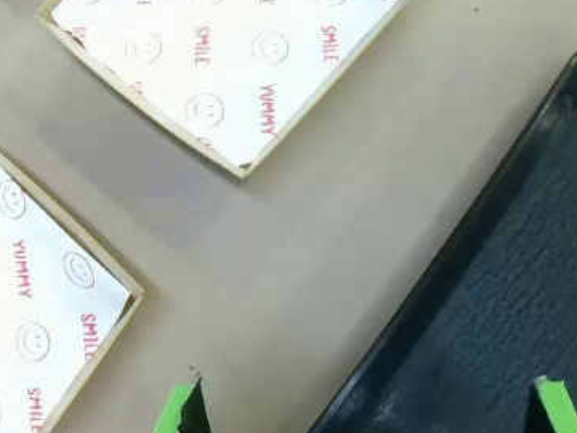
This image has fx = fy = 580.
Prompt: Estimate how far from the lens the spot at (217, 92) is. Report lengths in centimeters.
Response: 26.7 centimeters.

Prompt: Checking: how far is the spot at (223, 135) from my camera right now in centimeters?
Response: 26.3 centimeters.

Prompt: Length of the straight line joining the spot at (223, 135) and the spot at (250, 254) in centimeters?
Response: 5.6 centimeters.

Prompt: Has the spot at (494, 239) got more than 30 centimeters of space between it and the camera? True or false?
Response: False.

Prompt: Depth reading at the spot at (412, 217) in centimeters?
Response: 25.8 centimeters.

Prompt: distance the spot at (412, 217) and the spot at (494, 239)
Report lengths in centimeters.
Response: 3.9 centimeters.

